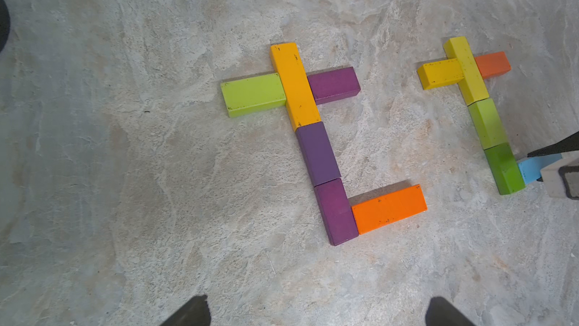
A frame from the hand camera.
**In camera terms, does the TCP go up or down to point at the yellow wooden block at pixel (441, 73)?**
Up

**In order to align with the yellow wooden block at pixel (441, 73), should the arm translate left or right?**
Right

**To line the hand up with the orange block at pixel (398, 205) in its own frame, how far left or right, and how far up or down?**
8.5 cm to the right, then 6.5 cm down

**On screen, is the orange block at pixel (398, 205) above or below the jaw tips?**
Above

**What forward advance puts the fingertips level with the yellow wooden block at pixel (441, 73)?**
~27.6 cm

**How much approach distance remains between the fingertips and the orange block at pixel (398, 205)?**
~15.5 cm

